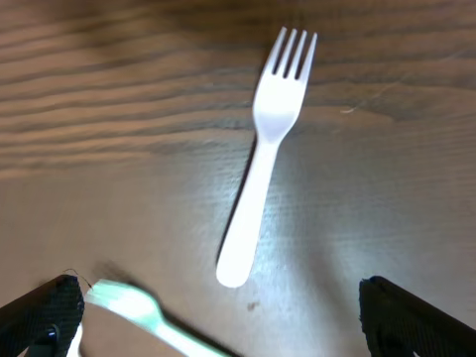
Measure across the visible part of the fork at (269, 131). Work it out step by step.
Real size ≈ 16.3 cm
Edges: (227, 285), (297, 31)
Apparent size = sqrt((297 - 227)^2 + (285 - 31)^2) = 263 px
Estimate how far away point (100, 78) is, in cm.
18.1
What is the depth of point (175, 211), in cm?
20.7
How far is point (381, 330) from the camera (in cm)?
8.3
